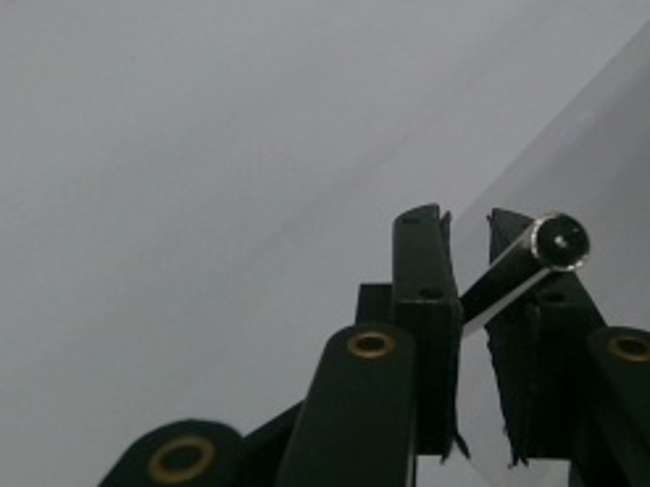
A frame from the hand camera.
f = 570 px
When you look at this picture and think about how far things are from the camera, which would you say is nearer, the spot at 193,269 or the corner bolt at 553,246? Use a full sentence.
Of the spot at 193,269 and the corner bolt at 553,246, the camera is closer to the corner bolt at 553,246.

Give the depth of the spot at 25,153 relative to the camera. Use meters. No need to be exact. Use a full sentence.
From the viewpoint of this photo, the spot at 25,153 is 0.26 meters away.

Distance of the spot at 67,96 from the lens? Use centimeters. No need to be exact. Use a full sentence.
Measured from the camera, the spot at 67,96 is 28 centimeters away.

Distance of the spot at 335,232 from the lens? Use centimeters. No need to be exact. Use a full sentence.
The camera sees the spot at 335,232 at a depth of 23 centimeters.

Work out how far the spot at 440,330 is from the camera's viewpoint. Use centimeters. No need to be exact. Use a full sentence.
The range from the camera to the spot at 440,330 is 8 centimeters.

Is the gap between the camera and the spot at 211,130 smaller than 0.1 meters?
no

